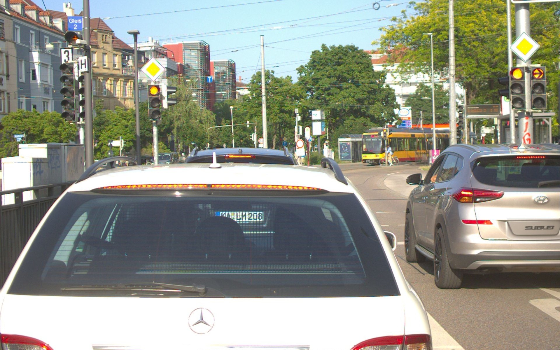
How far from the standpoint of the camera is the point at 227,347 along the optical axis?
329 centimetres

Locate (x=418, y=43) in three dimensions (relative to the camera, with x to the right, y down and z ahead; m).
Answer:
(9.82, -8.89, 70.10)

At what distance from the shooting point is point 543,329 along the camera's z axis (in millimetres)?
8818

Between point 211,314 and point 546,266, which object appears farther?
point 546,266

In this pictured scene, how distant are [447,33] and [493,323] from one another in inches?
2541

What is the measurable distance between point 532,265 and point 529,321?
3.49 feet

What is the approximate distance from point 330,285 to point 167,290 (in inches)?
22.1

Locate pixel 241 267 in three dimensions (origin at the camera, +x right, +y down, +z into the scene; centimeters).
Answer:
(-12, 32, 336)

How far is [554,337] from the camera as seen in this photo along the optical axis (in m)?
8.48

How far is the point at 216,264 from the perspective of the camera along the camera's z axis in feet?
11.2

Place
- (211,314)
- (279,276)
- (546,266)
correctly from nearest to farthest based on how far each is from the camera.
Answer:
(211,314) < (279,276) < (546,266)

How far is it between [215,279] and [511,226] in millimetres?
7411

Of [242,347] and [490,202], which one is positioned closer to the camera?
[242,347]

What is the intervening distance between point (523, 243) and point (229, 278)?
7.59 meters

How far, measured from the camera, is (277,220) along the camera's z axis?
366cm

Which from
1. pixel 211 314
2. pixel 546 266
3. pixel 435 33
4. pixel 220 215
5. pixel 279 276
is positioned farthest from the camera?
pixel 435 33

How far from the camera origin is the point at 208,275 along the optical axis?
134 inches

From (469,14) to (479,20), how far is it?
105 inches

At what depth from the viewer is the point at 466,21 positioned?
68279mm

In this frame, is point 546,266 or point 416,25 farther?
point 416,25

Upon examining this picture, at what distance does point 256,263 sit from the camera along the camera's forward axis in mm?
3435

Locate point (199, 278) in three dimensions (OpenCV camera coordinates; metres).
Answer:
(-0.27, 0.36, 3.40)

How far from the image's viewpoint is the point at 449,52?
2705 inches
